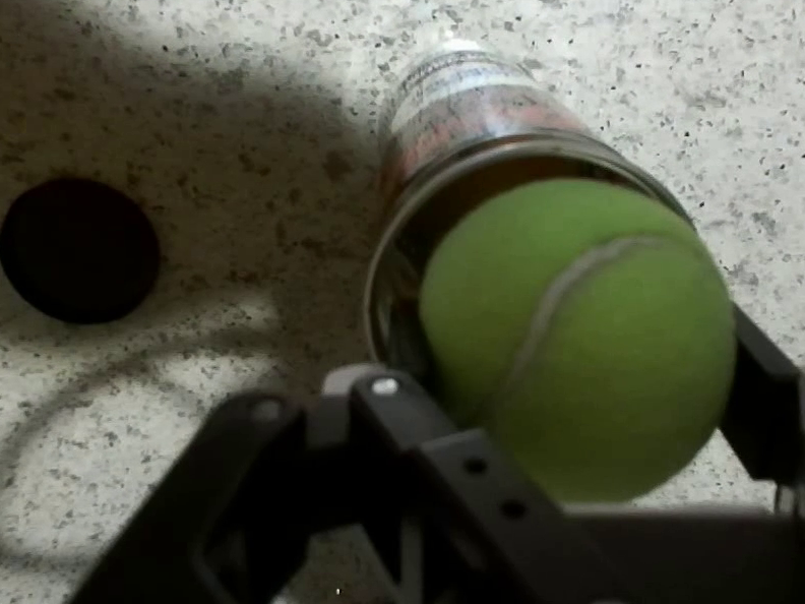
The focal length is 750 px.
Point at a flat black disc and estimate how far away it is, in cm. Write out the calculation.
Pixel: (79, 250)
Edge pixels: (6, 214), (153, 288)
Apparent size = sqrt((153 - 6)^2 + (288 - 214)^2) = 165 px
True size ≈ 7.9 cm
Depth = focal length * true size / apparent size = 750 * 7.9 / 165 = 35.9 cm
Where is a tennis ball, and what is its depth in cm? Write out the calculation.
Pixel: (578, 326)
Edge pixels: (454, 222), (711, 436)
Apparent size = sqrt((711 - 454)^2 + (436 - 222)^2) = 334 px
True size ≈ 6.4 cm
Depth = focal length * true size / apparent size = 750 * 6.4 / 334 = 14.4 cm
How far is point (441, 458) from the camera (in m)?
0.097
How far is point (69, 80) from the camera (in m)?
0.357
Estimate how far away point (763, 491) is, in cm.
46.5
